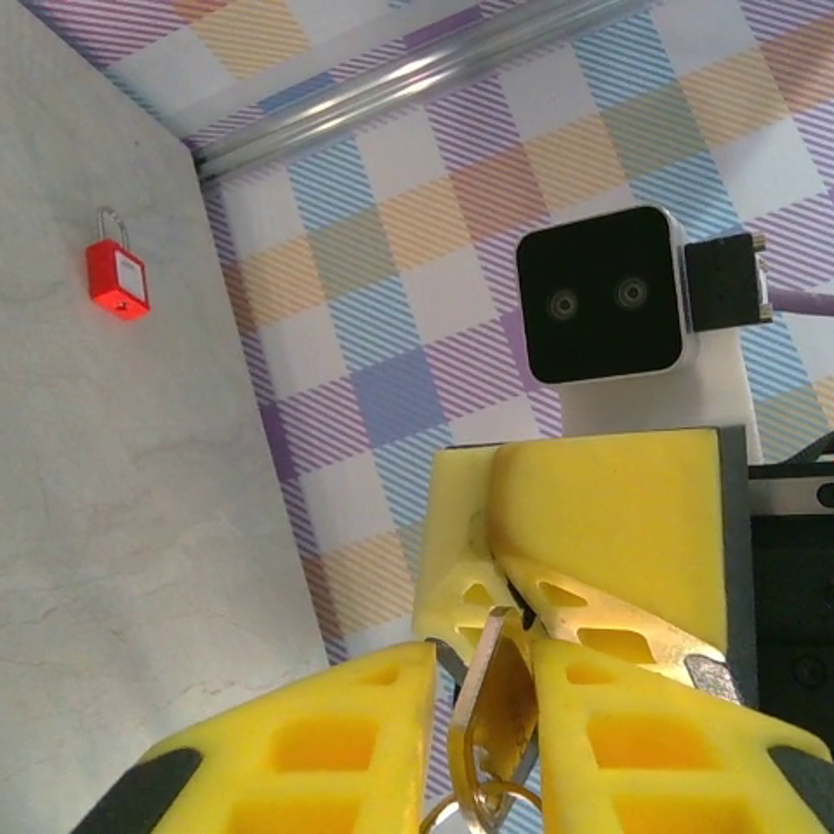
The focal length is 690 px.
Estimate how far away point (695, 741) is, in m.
0.07
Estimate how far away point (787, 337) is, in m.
0.68
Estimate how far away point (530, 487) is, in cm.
9.0
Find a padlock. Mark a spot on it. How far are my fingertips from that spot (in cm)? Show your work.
Where the fingertips would meet: pixel (480, 677), depth ≈ 9.3 cm
Padlock: pixel (115, 270), depth ≈ 47.7 cm
Ahead = object depth - fingertip depth = 47.7 - 9.3 = 38.4 cm
Right of the fingertips ≈ -25.4 cm
Down from the fingertips ≈ -14.0 cm
Distance = sqrt(ahead^2 + right^2 + down^2) = sqrt(38.4^2 + (-25.4)^2 + (-14.0)^2) = 48.1 cm
